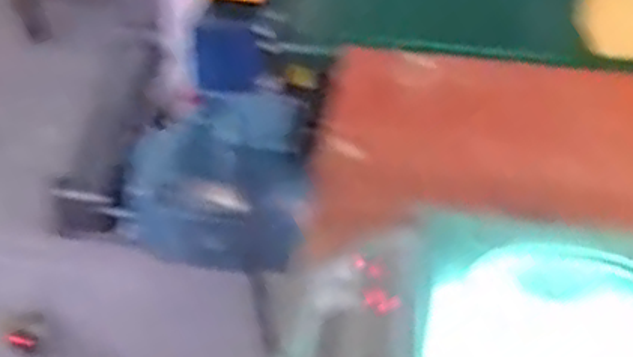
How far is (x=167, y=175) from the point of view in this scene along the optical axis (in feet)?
5.902

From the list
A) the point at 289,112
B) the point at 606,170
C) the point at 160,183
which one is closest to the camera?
the point at 606,170

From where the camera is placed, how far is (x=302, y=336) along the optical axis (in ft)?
2.286

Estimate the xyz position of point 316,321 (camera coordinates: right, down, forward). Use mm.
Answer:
(1, 107, 694)

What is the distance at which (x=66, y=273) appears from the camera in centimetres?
185.5

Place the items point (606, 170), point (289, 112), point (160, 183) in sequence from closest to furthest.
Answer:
point (606, 170) → point (289, 112) → point (160, 183)

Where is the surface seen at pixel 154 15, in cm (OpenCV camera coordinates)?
(-37.9, -38.0, 212.4)

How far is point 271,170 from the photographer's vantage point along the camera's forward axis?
1670 millimetres

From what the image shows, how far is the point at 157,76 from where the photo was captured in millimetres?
2052

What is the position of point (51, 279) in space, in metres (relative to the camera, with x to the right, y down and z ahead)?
(-0.519, 0.196, 1.845)

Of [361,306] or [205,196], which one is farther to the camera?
[205,196]

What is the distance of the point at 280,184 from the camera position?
1.666 meters

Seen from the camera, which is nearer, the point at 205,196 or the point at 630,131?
the point at 630,131

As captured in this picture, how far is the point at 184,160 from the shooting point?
1.795m

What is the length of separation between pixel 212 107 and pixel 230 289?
1.187 ft

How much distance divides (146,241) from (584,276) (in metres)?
1.325

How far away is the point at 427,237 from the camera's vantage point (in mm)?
706

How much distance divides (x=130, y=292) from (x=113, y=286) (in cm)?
3.5

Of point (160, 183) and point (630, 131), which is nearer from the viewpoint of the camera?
point (630, 131)

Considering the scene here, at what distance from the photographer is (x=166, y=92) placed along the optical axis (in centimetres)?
200.7

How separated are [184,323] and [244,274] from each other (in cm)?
15.3

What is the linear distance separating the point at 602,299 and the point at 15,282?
1.479 meters

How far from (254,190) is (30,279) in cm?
50.7
